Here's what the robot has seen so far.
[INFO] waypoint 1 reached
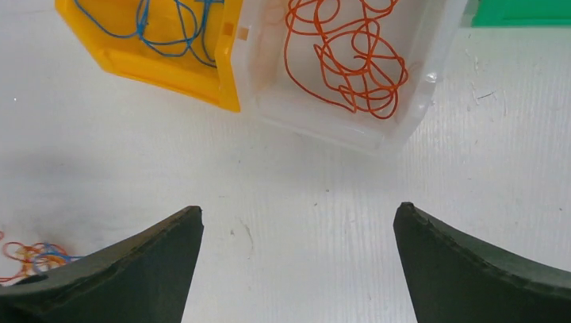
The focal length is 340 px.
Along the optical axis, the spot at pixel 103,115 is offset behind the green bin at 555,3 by 0.123 meters.
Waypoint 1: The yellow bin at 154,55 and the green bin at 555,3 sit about 0.266 meters from each other.
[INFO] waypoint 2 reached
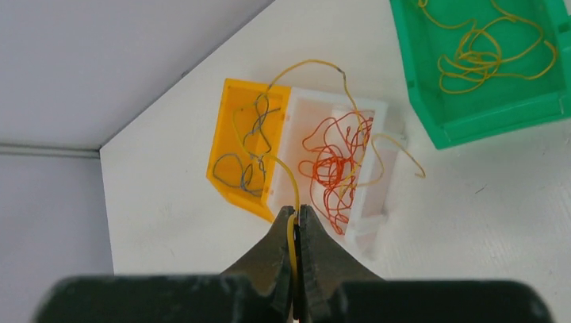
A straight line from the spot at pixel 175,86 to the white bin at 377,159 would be 0.493 meters long.
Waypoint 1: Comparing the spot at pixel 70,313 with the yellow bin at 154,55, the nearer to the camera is the spot at pixel 70,313.
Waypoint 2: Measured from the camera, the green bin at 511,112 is 0.285 meters away.
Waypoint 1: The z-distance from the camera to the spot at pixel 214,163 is 0.310 meters.
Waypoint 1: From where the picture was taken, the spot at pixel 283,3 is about 0.249 meters away.
